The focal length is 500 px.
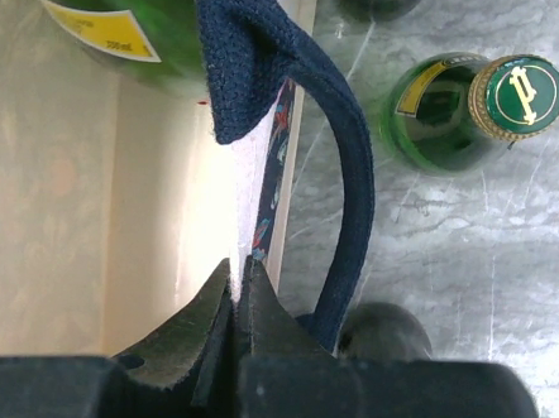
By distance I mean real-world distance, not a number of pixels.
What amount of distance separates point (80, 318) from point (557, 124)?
1.179 ft

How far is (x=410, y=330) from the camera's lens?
33.4cm

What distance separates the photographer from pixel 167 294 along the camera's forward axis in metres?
0.38

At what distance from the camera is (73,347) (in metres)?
0.36

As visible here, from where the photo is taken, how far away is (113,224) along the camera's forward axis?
378mm

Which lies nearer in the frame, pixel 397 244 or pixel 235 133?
pixel 235 133

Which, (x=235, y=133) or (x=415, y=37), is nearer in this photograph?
(x=235, y=133)

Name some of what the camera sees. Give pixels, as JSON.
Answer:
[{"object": "navy handle", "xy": [349, 188]}]

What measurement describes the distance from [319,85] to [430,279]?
26.7 centimetres

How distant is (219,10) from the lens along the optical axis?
93 millimetres

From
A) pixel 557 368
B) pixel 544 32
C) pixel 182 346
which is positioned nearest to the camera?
pixel 182 346

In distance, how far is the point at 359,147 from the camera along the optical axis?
151 millimetres

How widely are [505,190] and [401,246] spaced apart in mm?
80

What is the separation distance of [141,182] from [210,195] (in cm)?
5.5

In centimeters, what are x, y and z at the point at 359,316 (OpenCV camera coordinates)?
(5.7, 7.7, 35.6)

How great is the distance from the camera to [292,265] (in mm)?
371

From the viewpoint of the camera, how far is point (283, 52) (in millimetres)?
107

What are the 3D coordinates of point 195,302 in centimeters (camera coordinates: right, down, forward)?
(-1.8, 2.0, 10.6)
